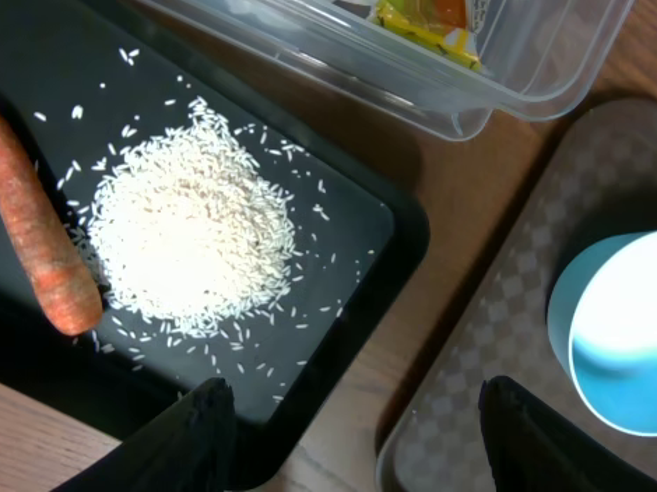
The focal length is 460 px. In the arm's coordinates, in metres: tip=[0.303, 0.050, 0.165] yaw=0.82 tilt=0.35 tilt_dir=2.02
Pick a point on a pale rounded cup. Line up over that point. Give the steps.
Pale rounded cup: pixel (656, 351)
Spot straight below the gripper: (314, 258)
Error right in the picture ≈ 0.221 m
Error up in the picture ≈ -0.062 m
Picture right, in the arm's axes = (cos(yaw), sin(yaw)) = (cos(0.82), sin(0.82)) = (0.682, 0.731)
Picture up, in the arm's axes = (-sin(yaw), cos(yaw)) = (-0.731, 0.682)
Move = error right × picture right + error up × picture up = 0.221 × (0.682, 0.731) + (-0.062) × (-0.731, 0.682) = (0.196, 0.119) m
Goal = tip + move = (0.303, 0.050) + (0.196, 0.119) = (0.499, 0.169) m
Distance to move = √(0.196² + 0.119²) = 0.229 m
Lined up already (within 0.02 m)? 0.229 ≥ 0.02, so no
